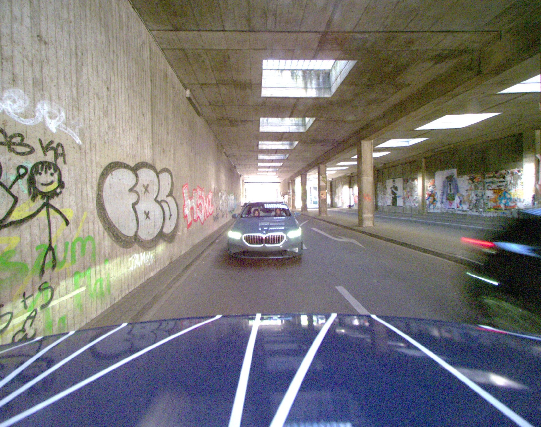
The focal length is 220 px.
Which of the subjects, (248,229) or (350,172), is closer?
(248,229)

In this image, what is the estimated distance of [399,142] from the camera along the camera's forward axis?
15.1 metres

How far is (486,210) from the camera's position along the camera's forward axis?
13705mm

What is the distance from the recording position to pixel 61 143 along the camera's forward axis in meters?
2.30

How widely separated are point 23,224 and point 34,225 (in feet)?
0.25

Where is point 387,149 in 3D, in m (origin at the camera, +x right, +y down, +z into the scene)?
(8.03, -4.43, 15.72)

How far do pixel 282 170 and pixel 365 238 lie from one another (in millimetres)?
17182

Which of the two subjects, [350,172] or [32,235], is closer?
[32,235]

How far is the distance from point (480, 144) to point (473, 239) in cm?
1556

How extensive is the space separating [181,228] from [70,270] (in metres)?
3.75

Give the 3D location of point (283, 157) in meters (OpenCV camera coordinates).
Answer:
(0.99, -4.68, 18.48)

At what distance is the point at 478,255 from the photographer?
247cm

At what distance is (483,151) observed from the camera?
1361cm

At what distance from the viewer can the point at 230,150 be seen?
1444cm

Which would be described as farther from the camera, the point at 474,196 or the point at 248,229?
the point at 474,196

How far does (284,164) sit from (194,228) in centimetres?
1457

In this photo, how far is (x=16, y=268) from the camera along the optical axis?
188 cm

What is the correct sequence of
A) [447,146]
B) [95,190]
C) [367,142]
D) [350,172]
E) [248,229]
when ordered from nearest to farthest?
1. [95,190]
2. [248,229]
3. [367,142]
4. [447,146]
5. [350,172]

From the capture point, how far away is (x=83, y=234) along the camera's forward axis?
104 inches

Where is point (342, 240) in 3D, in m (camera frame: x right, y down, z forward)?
(2.74, 1.02, 8.77)

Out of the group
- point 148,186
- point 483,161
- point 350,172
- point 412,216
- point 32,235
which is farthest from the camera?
point 350,172

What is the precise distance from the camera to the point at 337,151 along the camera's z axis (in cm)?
1373

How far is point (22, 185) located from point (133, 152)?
195 cm
